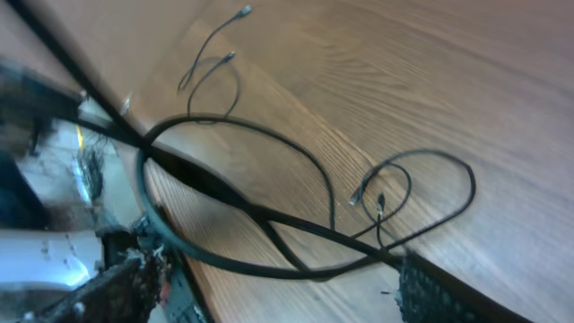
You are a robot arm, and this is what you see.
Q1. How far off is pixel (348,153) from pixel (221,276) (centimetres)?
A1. 30.0cm or so.

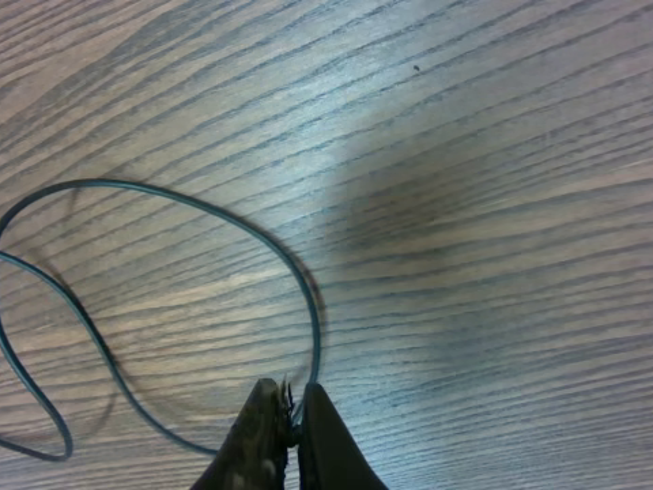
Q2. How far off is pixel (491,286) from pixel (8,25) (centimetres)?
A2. 24.8cm or so.

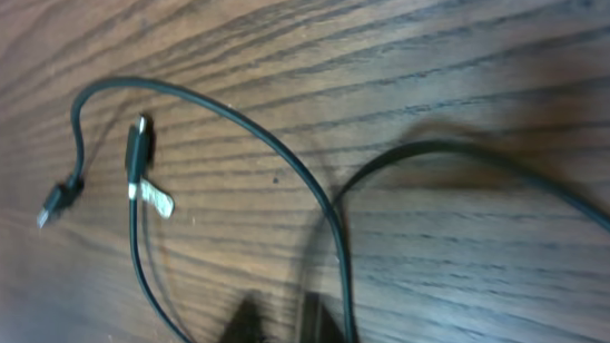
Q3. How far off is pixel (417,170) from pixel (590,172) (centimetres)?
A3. 4.3cm or so.

